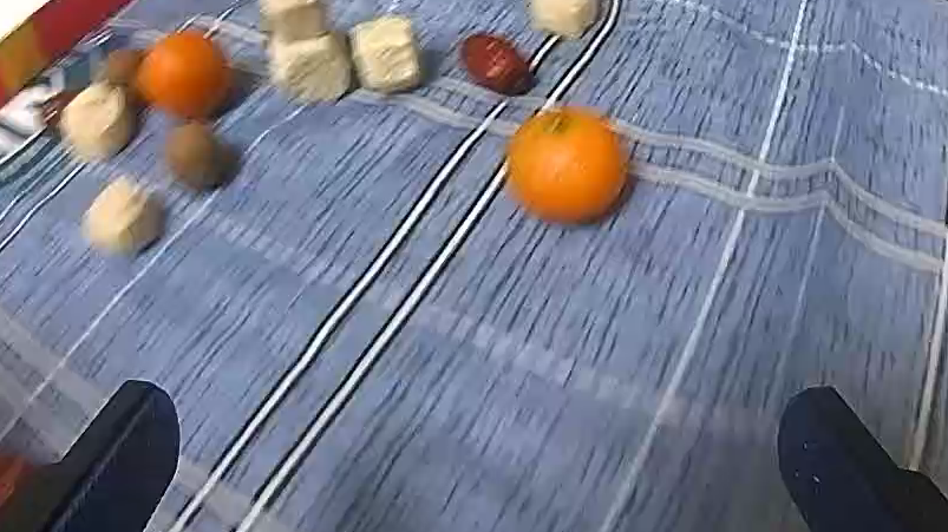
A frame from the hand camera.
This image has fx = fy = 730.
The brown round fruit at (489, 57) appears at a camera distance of 24.1 cm.
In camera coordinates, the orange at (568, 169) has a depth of 18.9 cm.
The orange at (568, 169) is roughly 3.3 cm across.
